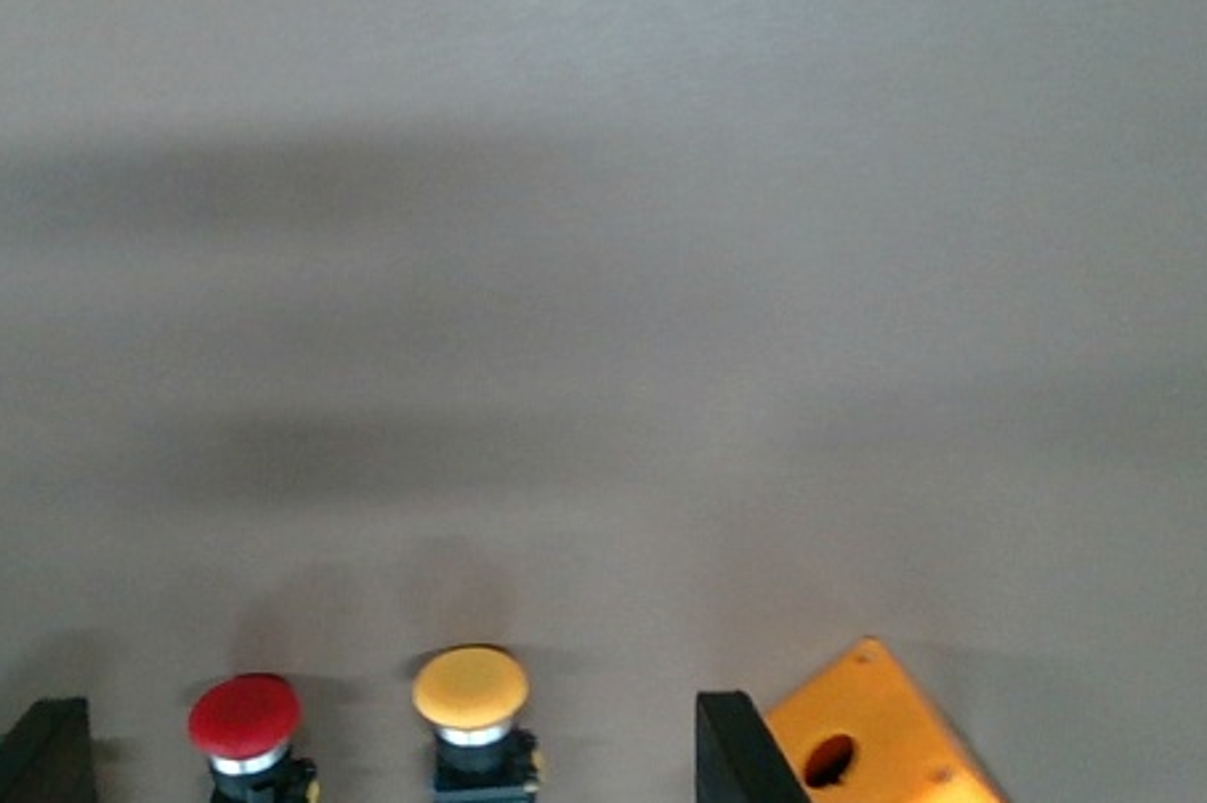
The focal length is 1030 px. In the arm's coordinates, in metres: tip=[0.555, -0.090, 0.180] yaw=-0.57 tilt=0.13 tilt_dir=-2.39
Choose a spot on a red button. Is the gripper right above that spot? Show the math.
Red button: at (245, 719)
Spot straight below the gripper: (440, 385)
Offset right in the picture ≈ -0.068 m
Offset up in the picture ≈ -0.113 m
Picture right, in the arm's axes = (cos(yaw), sin(yaw)) = (cos(-0.57), sin(-0.57)) = (0.842, -0.540)
Picture up, in the arm's axes = (-sin(yaw), cos(yaw)) = (0.540, 0.842)
Move = offset right × picture right + offset up × picture up = -0.068 × (0.842, -0.540) + (-0.113) × (0.540, 0.842) = (-0.118, -0.058) m
Goal = tip + move = (0.555, -0.090) + (-0.118, -0.058) = (0.437, -0.148) m
Length of the move = √((-0.118)² + (-0.058)²) = 0.131 m
Lined up (within 0.02 m)? 0.131 ≥ 0.02, so no
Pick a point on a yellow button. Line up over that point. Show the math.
Yellow button: at (469, 687)
Spot straight below the gripper: (440, 385)
Offset right in the picture ≈ 0.010 m
Offset up in the picture ≈ -0.102 m
Picture right, in the arm's axes = (cos(yaw), sin(yaw)) = (cos(-0.57), sin(-0.57)) = (0.842, -0.540)
Picture up, in the arm's axes = (-sin(yaw), cos(yaw)) = (0.540, 0.842)
Move = offset right × picture right + offset up × picture up = 0.010 × (0.842, -0.540) + (-0.102) × (0.540, 0.842) = (-0.047, -0.091) m
Goal = tip + move = (0.555, -0.090) + (-0.047, -0.091) = (0.508, -0.181) m
Length of the move = √((-0.047)² + (-0.091)²) = 0.102 m
Already lined up (within 0.02 m)? 0.102 ≥ 0.02, so no
